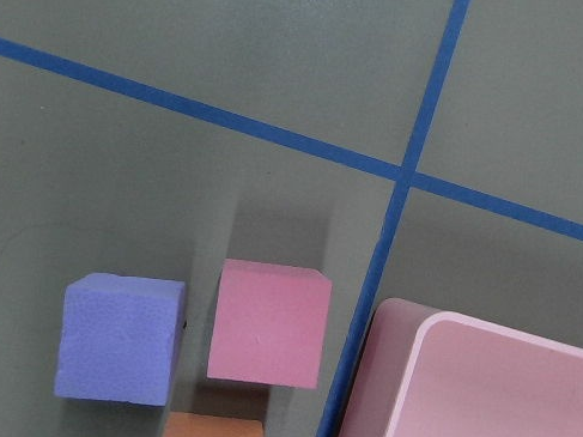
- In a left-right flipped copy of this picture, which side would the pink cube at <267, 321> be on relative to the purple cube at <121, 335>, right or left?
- left
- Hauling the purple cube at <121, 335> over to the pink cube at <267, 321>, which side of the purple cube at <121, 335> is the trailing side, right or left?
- left
